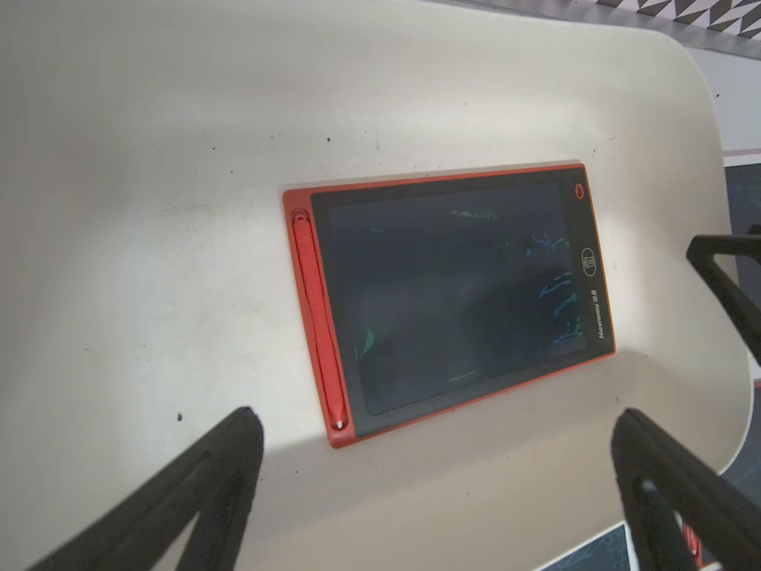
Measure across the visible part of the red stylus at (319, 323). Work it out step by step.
Real size ≈ 12.6 cm
Edges: (298, 214), (341, 428)
Size in pixels = sqrt((341 - 298)^2 + (428 - 214)^2) = 218 px
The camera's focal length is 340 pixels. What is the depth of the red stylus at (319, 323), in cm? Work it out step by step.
Depth = focal length * real size / size in pixels = 340 * 12.6 / 218 = 19.7 cm
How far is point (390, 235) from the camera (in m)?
0.229
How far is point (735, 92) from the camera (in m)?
0.371
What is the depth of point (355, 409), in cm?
21.4
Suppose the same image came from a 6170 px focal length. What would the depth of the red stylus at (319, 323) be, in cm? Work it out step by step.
Depth = focal length * real size / size in pixels = 6170 * 12.6 / 218 = 356.6 cm
